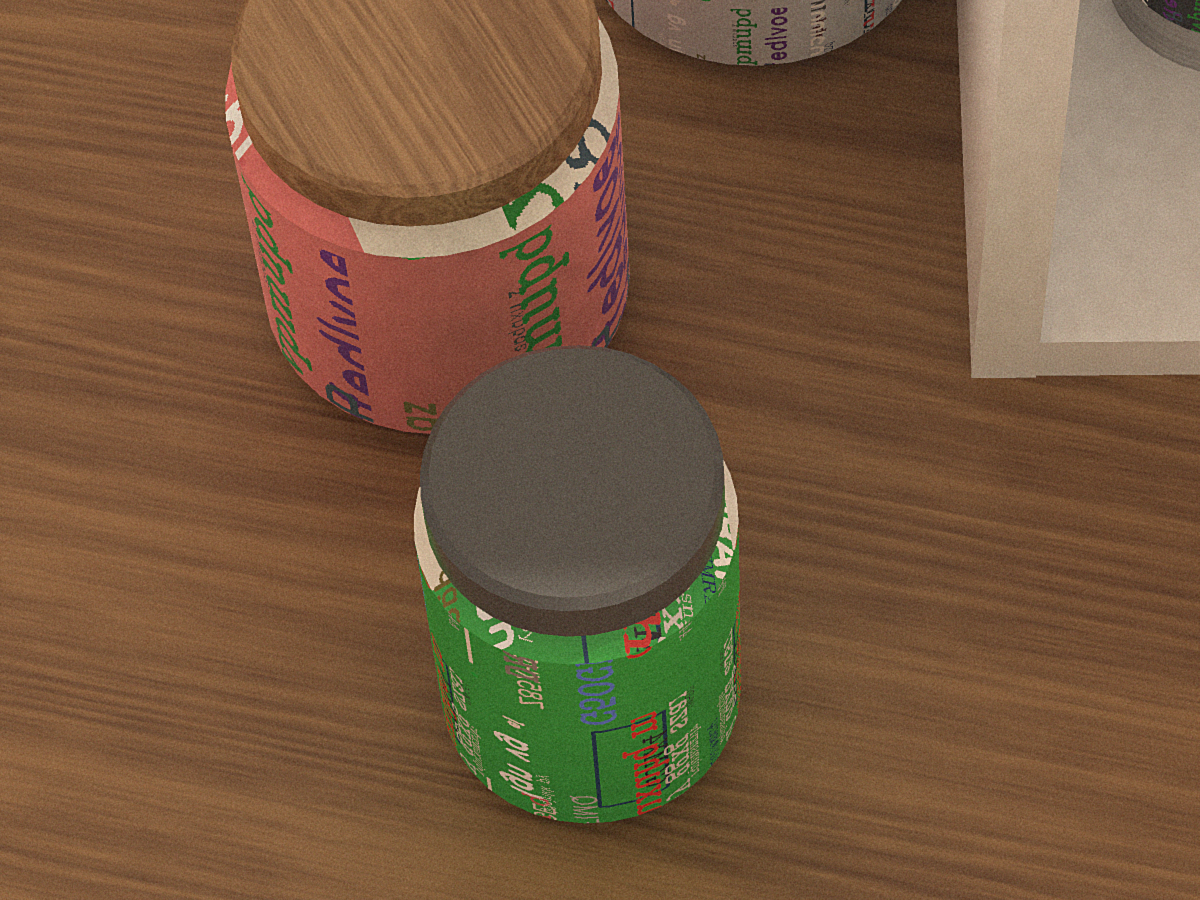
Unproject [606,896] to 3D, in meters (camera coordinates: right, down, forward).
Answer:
(0.001, 0.097, 0.840)

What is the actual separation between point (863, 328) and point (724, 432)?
0.141 feet

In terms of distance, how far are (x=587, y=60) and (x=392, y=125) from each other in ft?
0.14

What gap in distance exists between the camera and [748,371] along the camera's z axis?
0.91m

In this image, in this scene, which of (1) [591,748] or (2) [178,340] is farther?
(2) [178,340]

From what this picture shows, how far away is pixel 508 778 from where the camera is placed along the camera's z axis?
834 millimetres

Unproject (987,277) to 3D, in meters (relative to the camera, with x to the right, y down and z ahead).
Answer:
(0.086, -0.038, 0.864)

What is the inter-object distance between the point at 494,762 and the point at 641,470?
0.298 feet

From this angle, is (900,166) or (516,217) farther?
(900,166)

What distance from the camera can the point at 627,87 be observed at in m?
0.95

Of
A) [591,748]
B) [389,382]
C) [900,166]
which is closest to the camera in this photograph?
[591,748]

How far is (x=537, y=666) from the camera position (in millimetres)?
778

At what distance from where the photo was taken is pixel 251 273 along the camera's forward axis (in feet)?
3.03

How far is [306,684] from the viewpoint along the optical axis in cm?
86.9

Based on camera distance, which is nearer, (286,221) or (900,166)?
(286,221)

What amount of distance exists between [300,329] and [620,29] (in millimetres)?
131

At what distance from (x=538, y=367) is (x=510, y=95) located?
2.72 inches

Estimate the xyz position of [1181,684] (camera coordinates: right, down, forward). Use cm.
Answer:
(12.9, 5.2, 86.0)

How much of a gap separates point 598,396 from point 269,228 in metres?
0.10

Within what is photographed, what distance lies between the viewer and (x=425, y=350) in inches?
33.87

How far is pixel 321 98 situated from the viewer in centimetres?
82.4

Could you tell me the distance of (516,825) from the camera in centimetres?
85.0

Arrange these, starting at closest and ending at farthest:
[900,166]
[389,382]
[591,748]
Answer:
[591,748], [389,382], [900,166]
